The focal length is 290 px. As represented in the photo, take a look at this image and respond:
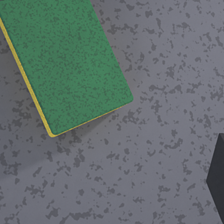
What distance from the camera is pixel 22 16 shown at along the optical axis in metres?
0.19

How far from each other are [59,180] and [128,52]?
0.388 feet

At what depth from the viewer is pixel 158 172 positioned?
0.771 feet

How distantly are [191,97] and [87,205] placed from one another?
5.00 inches

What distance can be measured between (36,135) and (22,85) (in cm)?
3.9

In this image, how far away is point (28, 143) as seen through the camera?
20.9 centimetres

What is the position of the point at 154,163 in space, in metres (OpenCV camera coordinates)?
(0.035, 0.042, 0.235)

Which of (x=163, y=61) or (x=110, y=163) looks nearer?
(x=110, y=163)

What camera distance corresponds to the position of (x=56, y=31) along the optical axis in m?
0.19

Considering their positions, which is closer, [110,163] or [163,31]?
[110,163]

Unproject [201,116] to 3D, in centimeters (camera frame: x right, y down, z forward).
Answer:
(7.9, 0.4, 25.4)

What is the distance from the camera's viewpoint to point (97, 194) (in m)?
0.22

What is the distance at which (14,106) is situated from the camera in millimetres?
210

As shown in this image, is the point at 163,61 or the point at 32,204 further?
the point at 163,61

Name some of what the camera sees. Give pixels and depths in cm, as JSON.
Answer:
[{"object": "sponge", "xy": [64, 60], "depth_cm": 19.2}]

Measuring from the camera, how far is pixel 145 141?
0.24 m

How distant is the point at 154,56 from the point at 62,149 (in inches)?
4.41

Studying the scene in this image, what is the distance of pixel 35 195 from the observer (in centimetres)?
20.6
